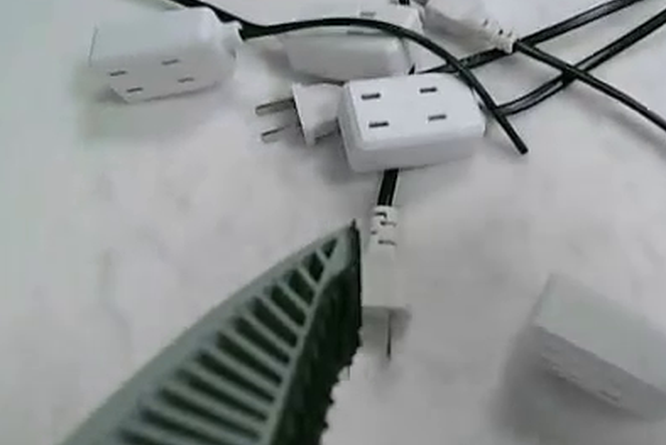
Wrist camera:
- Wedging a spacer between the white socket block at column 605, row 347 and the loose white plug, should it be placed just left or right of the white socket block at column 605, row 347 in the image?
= left
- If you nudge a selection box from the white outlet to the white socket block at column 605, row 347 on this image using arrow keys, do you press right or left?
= right
